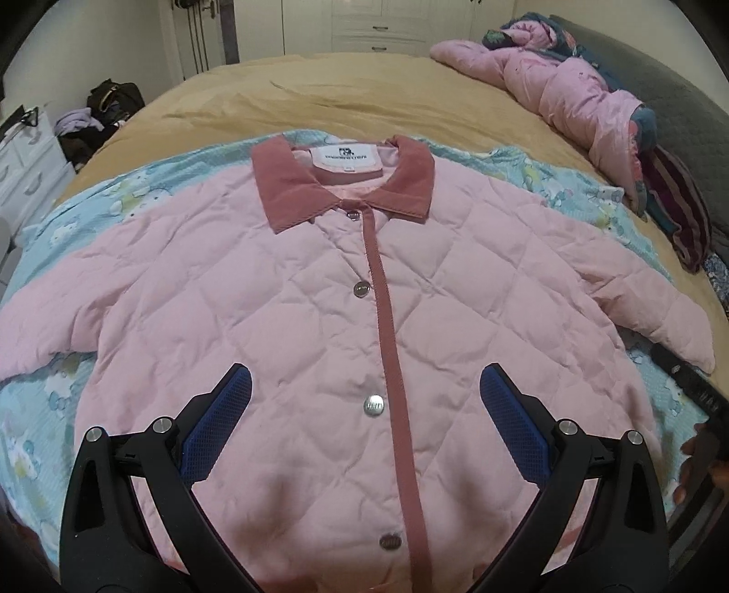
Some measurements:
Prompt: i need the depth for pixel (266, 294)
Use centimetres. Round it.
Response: 23 centimetres.

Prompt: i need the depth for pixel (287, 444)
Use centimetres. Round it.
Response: 16 centimetres.

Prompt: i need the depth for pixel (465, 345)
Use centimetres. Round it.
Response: 21 centimetres.

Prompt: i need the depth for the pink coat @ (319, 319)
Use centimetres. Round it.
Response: 22 centimetres.

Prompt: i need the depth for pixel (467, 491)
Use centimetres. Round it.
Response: 14 centimetres.

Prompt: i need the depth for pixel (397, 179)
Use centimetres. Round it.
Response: 31 centimetres.

